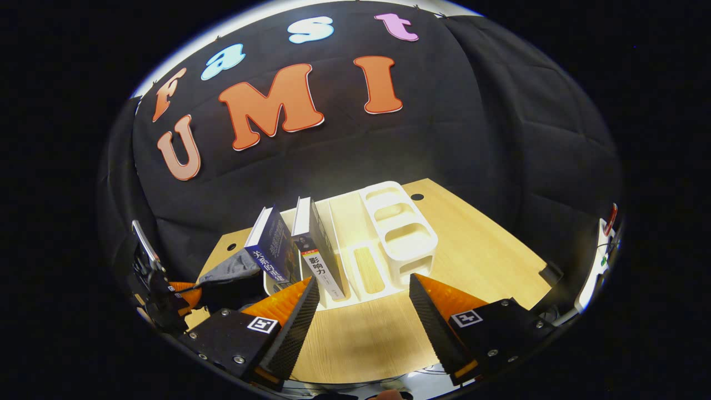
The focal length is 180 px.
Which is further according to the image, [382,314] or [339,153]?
[339,153]

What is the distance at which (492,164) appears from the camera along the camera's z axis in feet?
2.589

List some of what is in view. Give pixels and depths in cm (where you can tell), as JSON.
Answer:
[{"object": "bookshelf", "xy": [384, 244], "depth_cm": 31.4}, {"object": "schoolbag", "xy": [228, 278]}, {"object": "blue book", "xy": [272, 252], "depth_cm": 29.0}]

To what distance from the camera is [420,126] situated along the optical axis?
2.244 feet

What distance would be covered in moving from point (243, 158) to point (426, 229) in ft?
2.400

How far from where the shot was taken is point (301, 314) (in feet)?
0.298

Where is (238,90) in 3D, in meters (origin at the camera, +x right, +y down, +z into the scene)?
(-0.475, -0.520, 0.436)

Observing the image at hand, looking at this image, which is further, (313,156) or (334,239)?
(313,156)

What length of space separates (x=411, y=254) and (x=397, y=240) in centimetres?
4.1

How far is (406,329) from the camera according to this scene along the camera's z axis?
25.7 centimetres

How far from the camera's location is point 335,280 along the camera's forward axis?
0.337 meters

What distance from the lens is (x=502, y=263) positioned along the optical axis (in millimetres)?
306

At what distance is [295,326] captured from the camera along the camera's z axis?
2.95 inches

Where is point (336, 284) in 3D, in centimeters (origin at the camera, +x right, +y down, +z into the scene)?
(-4.1, 18.6, 33.3)

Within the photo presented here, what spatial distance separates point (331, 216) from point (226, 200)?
632 mm

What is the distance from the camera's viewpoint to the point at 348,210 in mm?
461

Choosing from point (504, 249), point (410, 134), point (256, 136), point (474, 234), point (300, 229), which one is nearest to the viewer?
point (300, 229)

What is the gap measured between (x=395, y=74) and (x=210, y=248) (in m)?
1.460
